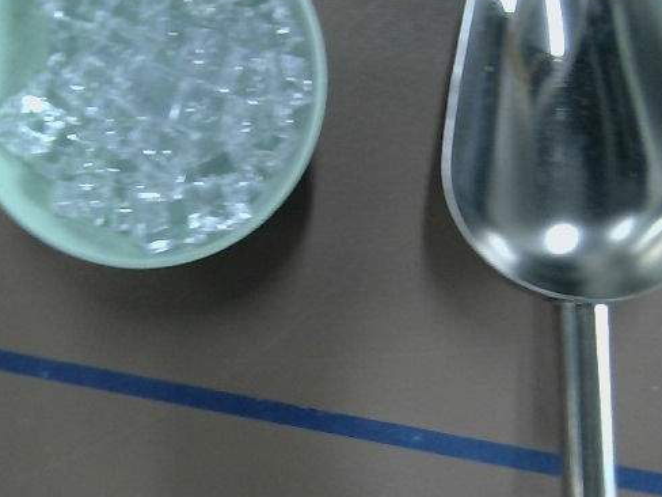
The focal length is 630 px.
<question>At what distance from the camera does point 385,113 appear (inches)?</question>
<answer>The depth is 10.8 in.</answer>
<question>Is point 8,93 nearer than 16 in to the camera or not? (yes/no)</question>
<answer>Yes.</answer>
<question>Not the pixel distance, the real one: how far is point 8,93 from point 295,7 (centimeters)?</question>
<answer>I'd say 11.7 cm.</answer>
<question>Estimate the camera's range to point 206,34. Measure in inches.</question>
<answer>Maybe 9.6 in.</answer>
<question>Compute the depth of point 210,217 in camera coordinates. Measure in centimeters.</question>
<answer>The camera is 23.8 cm from point 210,217.</answer>
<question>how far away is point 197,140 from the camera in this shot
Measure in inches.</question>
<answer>I'd say 9.7 in.</answer>
